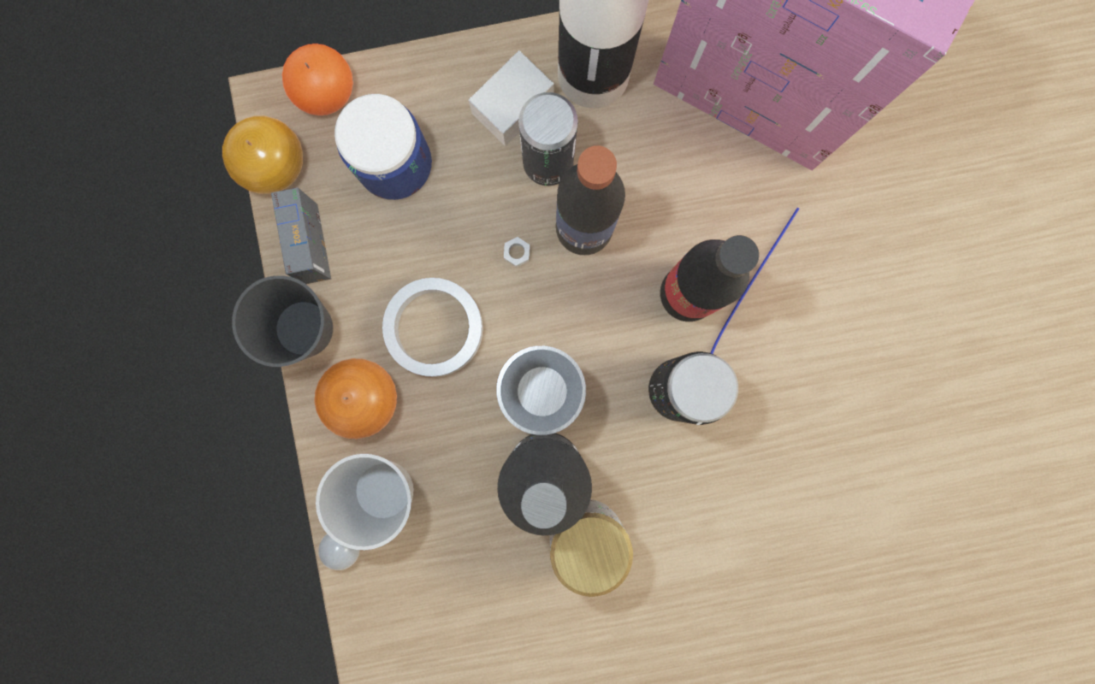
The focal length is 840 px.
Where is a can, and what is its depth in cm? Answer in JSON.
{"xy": [547, 137], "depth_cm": 74.3}
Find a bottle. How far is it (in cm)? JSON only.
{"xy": [544, 480], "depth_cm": 58.2}
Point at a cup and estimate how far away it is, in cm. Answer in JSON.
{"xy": [364, 501], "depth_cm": 85.0}
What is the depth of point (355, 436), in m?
0.808
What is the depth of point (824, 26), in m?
0.625
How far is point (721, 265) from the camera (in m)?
0.642
